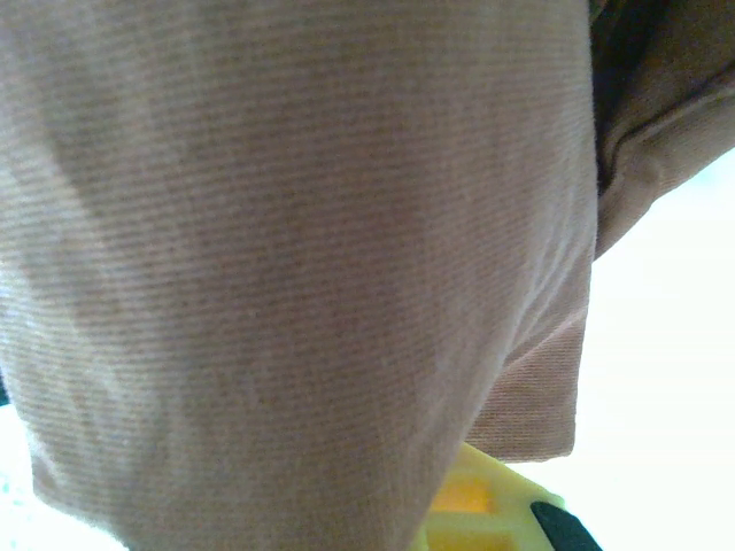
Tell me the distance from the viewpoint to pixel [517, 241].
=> The camera is 6.9 cm from pixel [517, 241].
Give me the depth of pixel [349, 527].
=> 6.2 cm.
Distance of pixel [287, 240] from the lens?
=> Its depth is about 5.4 cm.
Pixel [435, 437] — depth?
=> Roughly 6.8 cm from the viewpoint.
